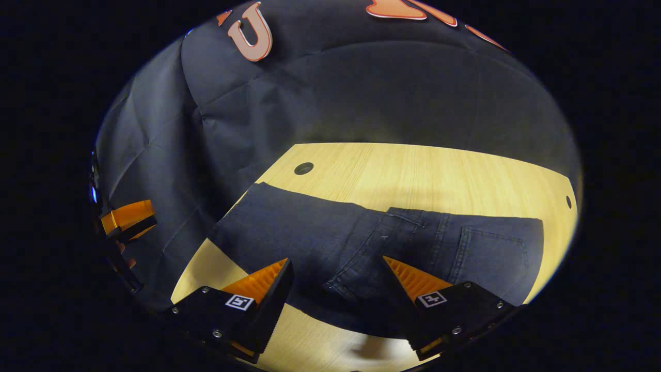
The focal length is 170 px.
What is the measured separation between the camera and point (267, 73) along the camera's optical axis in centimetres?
35.5

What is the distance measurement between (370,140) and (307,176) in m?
0.212

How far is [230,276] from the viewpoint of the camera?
220 mm

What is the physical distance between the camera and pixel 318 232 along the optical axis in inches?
9.73

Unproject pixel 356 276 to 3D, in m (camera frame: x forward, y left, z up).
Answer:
(0.158, -0.027, -0.107)

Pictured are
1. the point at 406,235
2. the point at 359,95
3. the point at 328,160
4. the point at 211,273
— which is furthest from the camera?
the point at 328,160

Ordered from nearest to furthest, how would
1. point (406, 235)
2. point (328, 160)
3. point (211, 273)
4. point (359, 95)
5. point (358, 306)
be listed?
1. point (358, 306)
2. point (406, 235)
3. point (211, 273)
4. point (359, 95)
5. point (328, 160)

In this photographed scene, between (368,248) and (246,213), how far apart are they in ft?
0.901

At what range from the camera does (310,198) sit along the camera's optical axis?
31.9 centimetres

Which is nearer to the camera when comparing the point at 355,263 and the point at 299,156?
the point at 355,263

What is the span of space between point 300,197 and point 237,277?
0.218 meters

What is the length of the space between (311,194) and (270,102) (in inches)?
15.30

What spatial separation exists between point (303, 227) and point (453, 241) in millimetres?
220

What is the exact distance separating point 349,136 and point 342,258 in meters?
0.389

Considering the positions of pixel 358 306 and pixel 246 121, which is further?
pixel 246 121

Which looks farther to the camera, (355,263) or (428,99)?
(428,99)

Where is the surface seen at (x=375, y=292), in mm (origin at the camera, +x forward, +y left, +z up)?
(134, -44, -117)

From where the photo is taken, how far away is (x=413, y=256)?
148mm

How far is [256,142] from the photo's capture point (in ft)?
1.903

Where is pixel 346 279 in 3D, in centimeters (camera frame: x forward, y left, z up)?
(15.9, -1.6, -11.2)

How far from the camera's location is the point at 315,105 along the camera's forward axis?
1.343ft

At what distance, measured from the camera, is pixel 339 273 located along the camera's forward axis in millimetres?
171

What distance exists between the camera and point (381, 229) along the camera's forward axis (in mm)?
198
